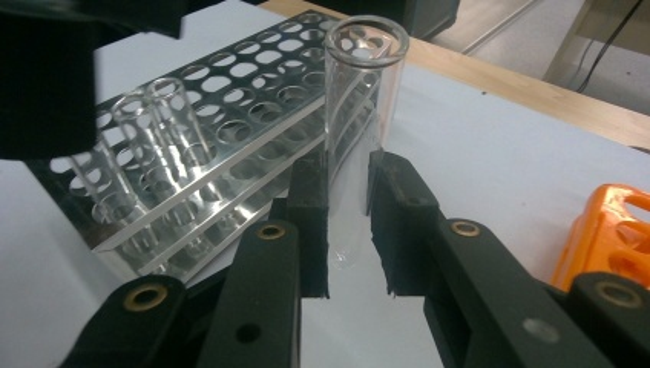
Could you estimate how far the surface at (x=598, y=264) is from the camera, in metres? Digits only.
0.158

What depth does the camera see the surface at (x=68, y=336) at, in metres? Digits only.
0.185

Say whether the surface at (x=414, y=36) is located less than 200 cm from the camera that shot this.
Yes

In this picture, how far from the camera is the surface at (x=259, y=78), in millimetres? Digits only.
223

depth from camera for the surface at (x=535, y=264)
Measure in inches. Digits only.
8.3

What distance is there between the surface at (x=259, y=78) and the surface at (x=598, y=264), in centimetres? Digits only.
21.5

